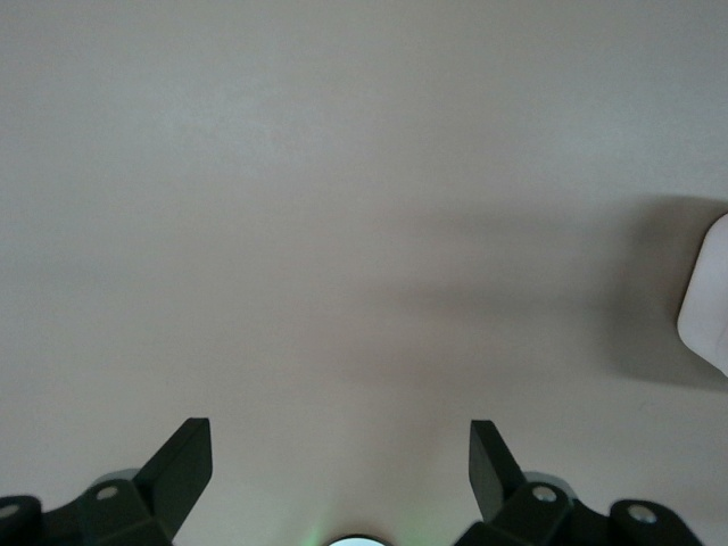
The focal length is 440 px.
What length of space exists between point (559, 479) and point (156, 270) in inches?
25.99

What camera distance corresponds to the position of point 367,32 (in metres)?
0.516

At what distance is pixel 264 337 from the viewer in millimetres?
614

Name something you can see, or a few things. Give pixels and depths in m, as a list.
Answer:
- box [708,303]: 0.537 m

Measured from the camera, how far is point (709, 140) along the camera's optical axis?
0.538 m

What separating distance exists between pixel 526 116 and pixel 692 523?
0.669 metres

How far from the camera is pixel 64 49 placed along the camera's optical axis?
527 millimetres

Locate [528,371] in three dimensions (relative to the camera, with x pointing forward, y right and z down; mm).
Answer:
(620, 227, 132)

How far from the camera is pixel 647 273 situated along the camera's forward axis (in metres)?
0.581

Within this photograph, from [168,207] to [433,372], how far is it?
1.383 feet

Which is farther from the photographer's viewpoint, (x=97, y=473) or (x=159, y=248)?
(x=97, y=473)

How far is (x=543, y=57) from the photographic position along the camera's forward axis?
1.702 feet

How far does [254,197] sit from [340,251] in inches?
5.17

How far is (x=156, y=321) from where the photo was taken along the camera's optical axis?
24.11 inches

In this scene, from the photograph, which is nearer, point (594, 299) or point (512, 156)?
point (512, 156)

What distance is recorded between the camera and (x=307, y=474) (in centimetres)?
66.9

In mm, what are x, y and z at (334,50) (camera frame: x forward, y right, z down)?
(522, -39, -271)

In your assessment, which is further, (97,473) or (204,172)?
(97,473)
